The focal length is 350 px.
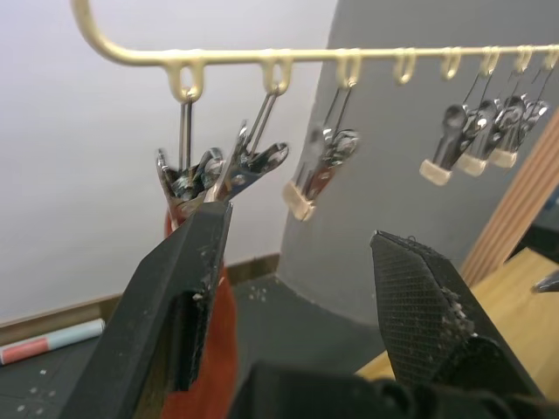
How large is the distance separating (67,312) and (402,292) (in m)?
0.912

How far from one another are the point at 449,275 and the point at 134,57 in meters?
0.124

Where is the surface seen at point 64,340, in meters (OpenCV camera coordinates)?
(-0.505, 0.306, 0.797)

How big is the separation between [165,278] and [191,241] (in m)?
0.011

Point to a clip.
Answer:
(219, 175)

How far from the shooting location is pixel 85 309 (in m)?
0.817

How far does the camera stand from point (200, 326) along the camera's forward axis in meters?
0.066

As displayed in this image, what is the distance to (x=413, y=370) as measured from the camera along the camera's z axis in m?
0.072

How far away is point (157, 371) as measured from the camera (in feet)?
0.185

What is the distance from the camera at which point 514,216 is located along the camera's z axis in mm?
568

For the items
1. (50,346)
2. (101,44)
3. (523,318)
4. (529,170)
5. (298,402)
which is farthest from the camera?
(50,346)

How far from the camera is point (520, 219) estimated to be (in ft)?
1.854

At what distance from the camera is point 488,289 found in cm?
42.8

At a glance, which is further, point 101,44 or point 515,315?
point 515,315

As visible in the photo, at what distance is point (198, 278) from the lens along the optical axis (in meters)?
0.066

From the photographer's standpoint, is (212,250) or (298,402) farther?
(212,250)

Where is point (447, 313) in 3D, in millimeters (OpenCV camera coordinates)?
(33, 20, 67)
